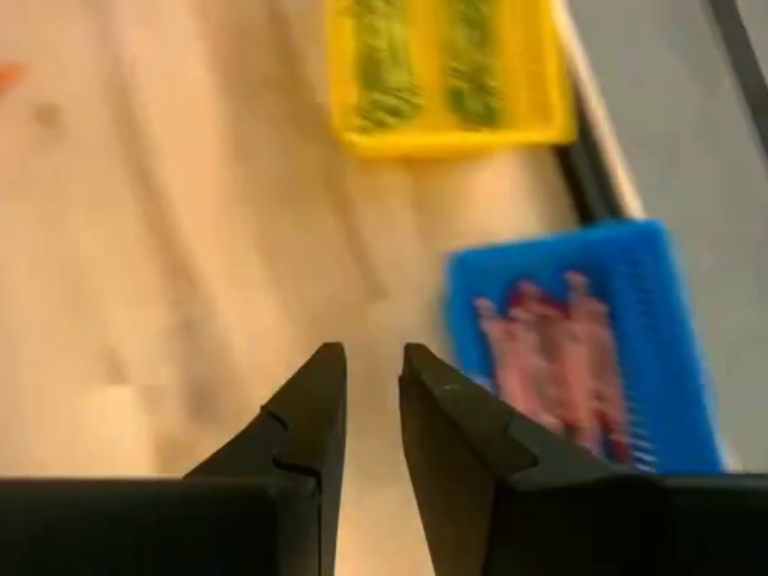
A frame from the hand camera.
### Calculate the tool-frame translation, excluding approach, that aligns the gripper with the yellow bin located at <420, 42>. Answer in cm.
Right: 4.1 cm, up: 8.2 cm.

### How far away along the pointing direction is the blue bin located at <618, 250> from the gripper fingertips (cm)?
Approximately 16.4 cm.

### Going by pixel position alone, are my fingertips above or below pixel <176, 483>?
Above.

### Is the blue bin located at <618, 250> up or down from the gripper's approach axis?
Down.

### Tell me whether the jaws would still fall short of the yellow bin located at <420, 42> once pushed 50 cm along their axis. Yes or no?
No.

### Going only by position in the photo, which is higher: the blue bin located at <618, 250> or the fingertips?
The blue bin located at <618, 250>.

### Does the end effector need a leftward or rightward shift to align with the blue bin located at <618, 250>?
Right.

